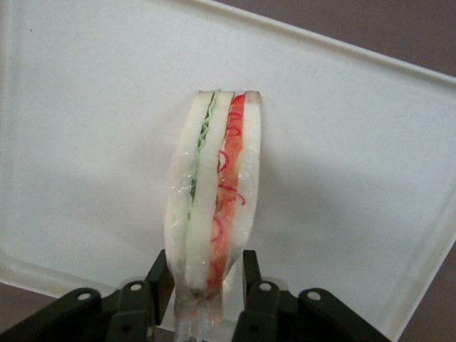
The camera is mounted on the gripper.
From the end effector fingertips to the sandwich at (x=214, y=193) it is 0.050 meters.
The axial distance from the jaws to the pale tray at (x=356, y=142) is 0.054 meters.
The sideways correction needed to align the end effector with the pale tray is 0.107 meters right.
